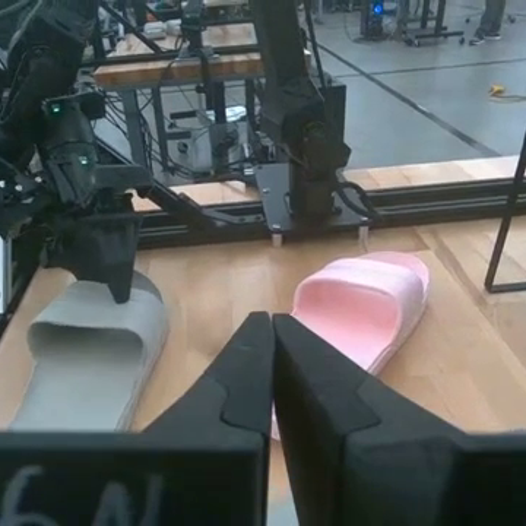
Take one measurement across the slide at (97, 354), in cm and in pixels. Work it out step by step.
Actual size ~ 11.4 cm
Endpoints: (27, 341), (154, 365)
Size in the image = sqrt((154 - 27)**2 + (365 - 341)**2) = 129 px
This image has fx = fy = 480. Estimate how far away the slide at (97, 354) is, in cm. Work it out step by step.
Distance = focal length * actual size / size in the image = 480 * 11.4 / 129 = 42.4 cm
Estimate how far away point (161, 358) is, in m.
0.432
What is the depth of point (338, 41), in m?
5.204
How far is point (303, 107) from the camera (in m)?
0.514
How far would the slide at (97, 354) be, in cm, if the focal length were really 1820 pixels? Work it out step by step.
Distance = focal length * actual size / size in the image = 1820 * 11.4 / 129 = 160.8 cm
